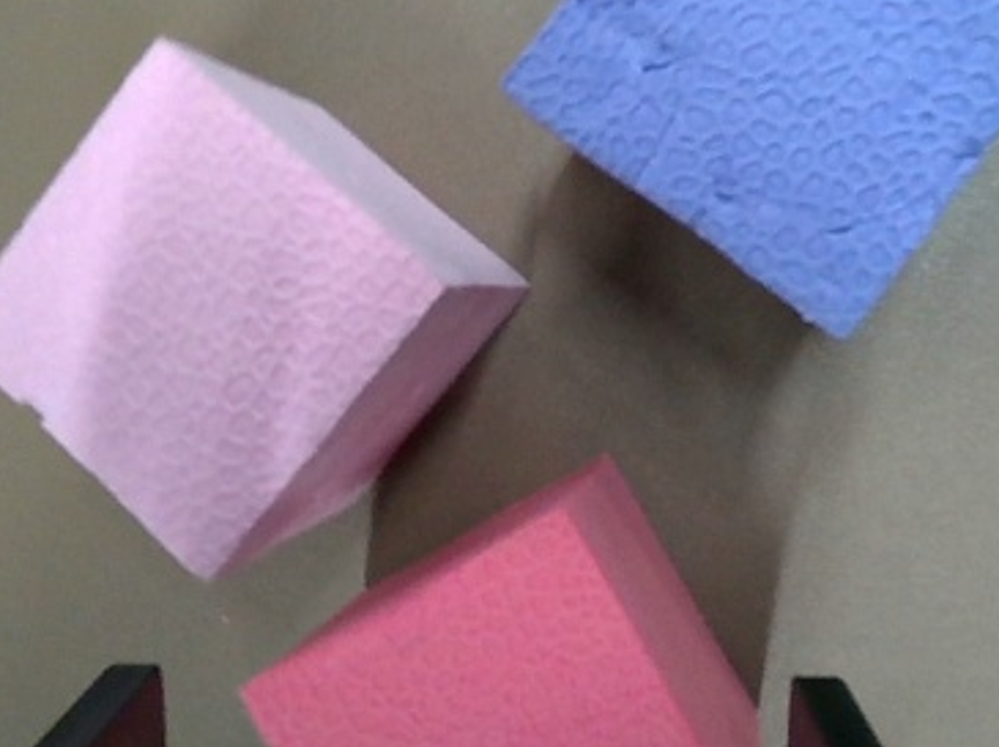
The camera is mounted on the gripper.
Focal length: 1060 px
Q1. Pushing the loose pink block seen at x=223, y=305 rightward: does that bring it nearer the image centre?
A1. yes

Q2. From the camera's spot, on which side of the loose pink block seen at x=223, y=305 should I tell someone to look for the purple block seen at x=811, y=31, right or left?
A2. right

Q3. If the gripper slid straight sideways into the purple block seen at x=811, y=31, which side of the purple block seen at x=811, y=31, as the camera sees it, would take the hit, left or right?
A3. left

